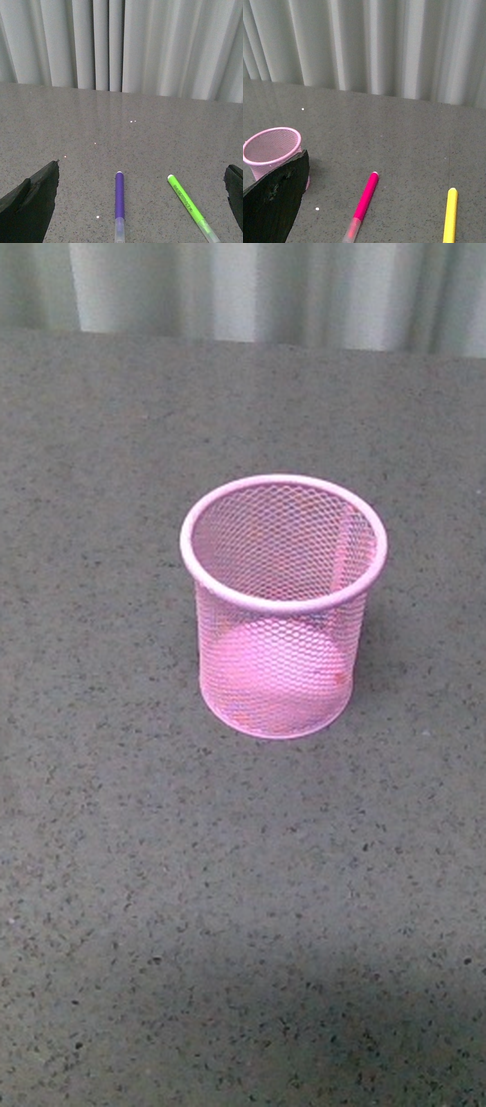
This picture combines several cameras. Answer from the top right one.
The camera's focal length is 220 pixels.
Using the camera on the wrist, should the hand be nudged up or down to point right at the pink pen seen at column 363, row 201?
down

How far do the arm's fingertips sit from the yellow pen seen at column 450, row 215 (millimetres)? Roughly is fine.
285 mm

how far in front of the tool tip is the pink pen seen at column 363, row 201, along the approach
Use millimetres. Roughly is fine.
159 mm

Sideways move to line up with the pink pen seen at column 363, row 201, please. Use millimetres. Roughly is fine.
left 36 mm

